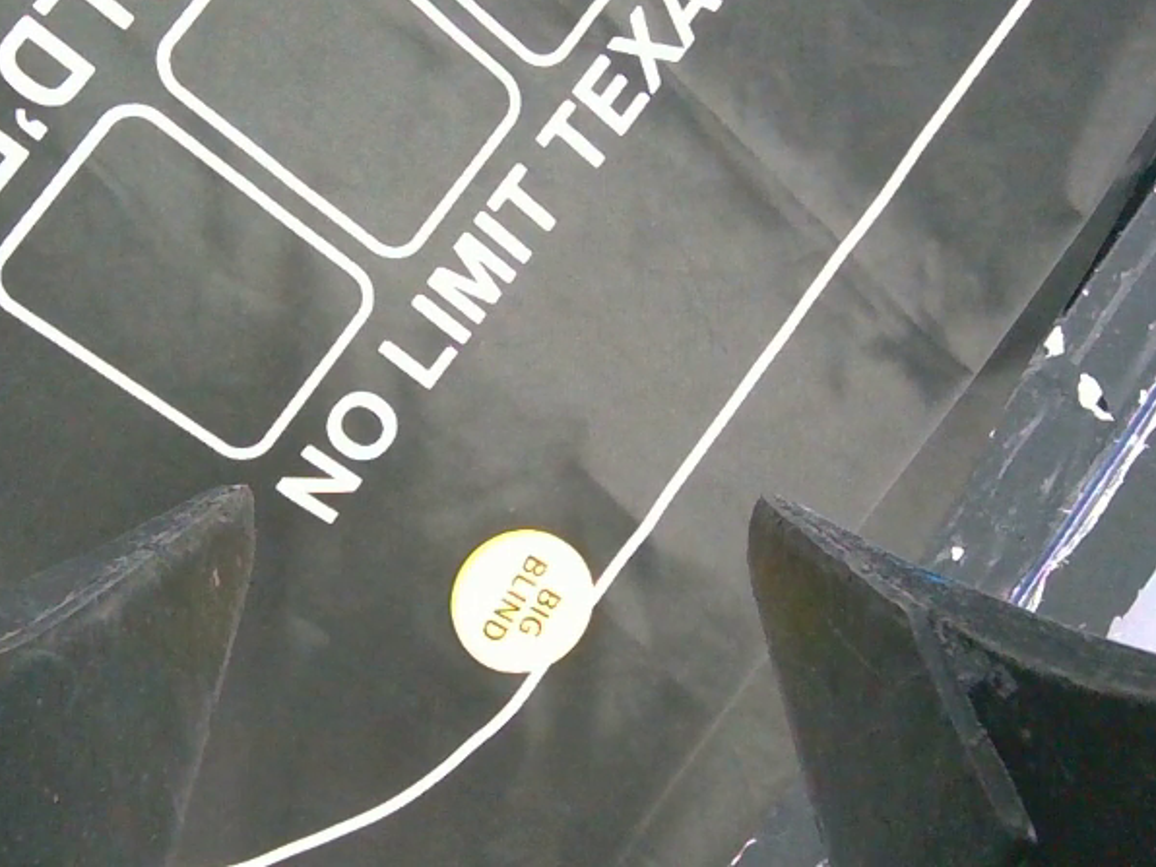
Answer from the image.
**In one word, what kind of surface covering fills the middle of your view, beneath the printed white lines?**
Mat

**I'm about to grab the yellow button near (522,602). How wide is it?**
About 5.3 centimetres.

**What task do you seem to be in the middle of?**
Probably picking up or placing a poker button

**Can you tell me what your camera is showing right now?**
A round white and yellow disc reading "BIG BLIND" lies on a dark poker mat with white lines and lettering, between the two dark fingers of my gripper.

